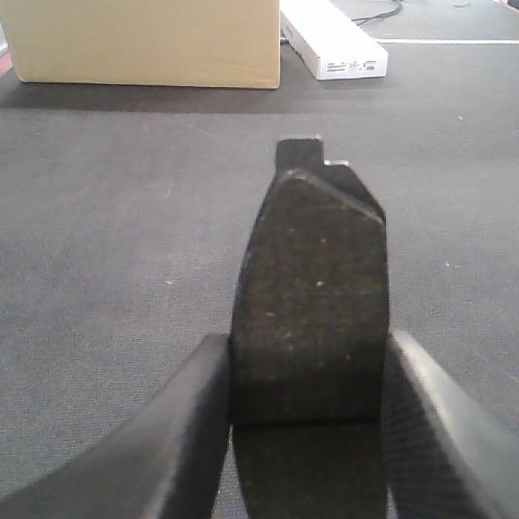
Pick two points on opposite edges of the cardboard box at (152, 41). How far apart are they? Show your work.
Real size ≈ 44.0 cm
Opposite edges: (8, 41), (278, 41)
Size in pixels = 278 − 8 = 270 px
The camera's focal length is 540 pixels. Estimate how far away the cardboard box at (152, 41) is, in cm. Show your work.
Depth = focal length × real size ÷ size in pixels = 540 × 44.0 ÷ 270 = 88.0 cm
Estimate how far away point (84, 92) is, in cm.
90.5
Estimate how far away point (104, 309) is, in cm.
46.8
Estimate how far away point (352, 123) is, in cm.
83.8
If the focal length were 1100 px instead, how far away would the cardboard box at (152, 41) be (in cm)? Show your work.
Depth = focal length × real size ÷ size in pixels = 1100 × 44.0 ÷ 270 = 179.3 cm
